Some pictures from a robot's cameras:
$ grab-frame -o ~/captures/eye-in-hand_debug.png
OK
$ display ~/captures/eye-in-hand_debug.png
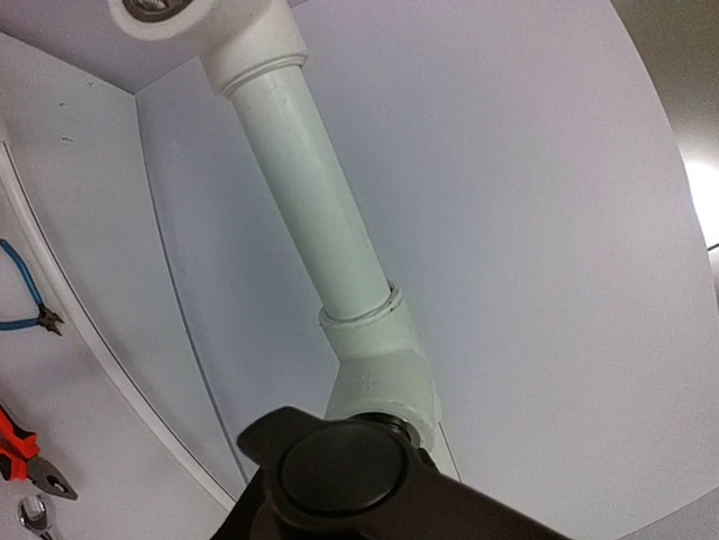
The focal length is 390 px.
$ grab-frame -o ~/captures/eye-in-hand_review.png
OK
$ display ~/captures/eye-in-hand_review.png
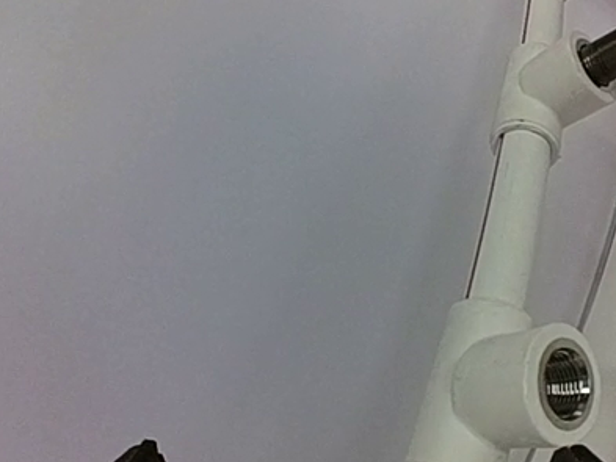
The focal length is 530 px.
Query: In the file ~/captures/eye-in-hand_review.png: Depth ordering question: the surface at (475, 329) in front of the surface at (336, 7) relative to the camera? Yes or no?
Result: Yes
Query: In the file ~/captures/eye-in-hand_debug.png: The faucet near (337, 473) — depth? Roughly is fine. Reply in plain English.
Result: 7 cm from the camera.
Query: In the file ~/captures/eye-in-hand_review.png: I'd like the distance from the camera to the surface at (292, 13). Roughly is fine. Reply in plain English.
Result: That's 62 cm.
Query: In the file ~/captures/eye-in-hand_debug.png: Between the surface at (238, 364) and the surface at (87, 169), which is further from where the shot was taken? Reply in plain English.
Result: Probably the surface at (238, 364).
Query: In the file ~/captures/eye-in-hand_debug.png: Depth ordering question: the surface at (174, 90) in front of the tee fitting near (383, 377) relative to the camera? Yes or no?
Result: No
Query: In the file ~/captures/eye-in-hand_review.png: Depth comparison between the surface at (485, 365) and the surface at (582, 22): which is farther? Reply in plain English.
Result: The surface at (582, 22), by depth.
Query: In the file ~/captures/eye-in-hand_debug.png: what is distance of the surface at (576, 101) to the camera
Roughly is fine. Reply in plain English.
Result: It's about 51 cm away.
